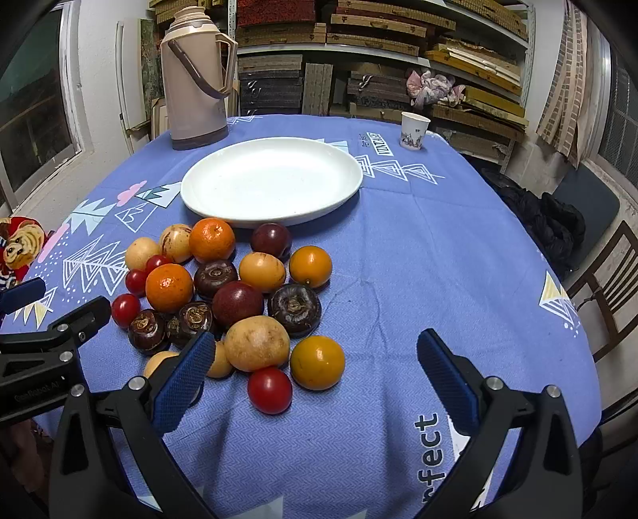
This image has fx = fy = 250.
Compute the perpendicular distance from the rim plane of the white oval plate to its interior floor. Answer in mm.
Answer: 29
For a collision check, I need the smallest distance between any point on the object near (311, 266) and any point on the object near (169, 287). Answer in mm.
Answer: 85
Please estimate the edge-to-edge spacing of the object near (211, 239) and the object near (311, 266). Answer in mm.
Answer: 61
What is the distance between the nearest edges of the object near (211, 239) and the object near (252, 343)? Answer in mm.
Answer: 92
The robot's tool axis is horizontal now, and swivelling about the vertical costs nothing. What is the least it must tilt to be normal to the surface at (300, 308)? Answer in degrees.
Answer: 84
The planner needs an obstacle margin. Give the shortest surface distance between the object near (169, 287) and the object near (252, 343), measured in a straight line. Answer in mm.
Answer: 62
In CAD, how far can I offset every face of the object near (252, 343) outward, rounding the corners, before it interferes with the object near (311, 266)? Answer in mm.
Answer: 53
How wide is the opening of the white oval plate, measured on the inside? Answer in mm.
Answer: 248
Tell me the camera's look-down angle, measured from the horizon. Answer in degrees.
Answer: 46
